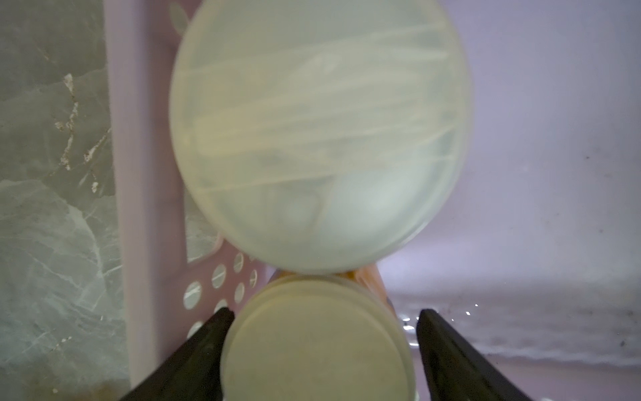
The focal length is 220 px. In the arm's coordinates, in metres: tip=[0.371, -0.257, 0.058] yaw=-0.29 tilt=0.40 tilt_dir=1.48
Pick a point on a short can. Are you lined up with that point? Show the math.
Short can: pixel (316, 347)
Where the gripper would land: (322, 321)
Gap right in the image ≈ 0.000 m
Gap up in the image ≈ 0.009 m (as if seen from straight overhead; perspective puts the point's pixel below the landing spot)
Image right, in the arm's axes = (cos(yaw), sin(yaw)) = (cos(-0.29), sin(-0.29)) = (0.958, -0.286)
Image up, in the arm's axes = (-sin(yaw), cos(yaw)) = (0.286, 0.958)
Move = gap right × image right + gap up × image up = 0.000 × (0.958, -0.286) + 0.009 × (0.286, 0.958) = (0.003, 0.009) m
Target = tip + move = (0.371, -0.257) + (0.003, 0.009) = (0.374, -0.248) m
Length of the move = √(0.003² + 0.009²) = 0.009 m
Lined up (within 0.02 m)? 0.009 < 0.02, so yes
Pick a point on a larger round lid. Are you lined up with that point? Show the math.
Larger round lid: pixel (318, 135)
Where the gripper would land: (322, 321)
Gap right in the image ≈ 0.002 m
Gap up in the image ≈ 0.066 m
Image right, in the arm's axes = (cos(yaw), sin(yaw)) = (cos(-0.29), sin(-0.29)) = (0.958, -0.286)
Image up, in the arm's axes = (-sin(yaw), cos(yaw)) = (0.286, 0.958)
Move = gap right × image right + gap up × image up = 0.002 × (0.958, -0.286) + 0.066 × (0.286, 0.958) = (0.021, 0.063) m
Target = tip + move = (0.371, -0.257) + (0.021, 0.063) = (0.392, -0.194) m
Length of the move = √(0.021² + 0.063²) = 0.066 m
Lined up (within 0.02 m)? 0.066 ≥ 0.02, so no
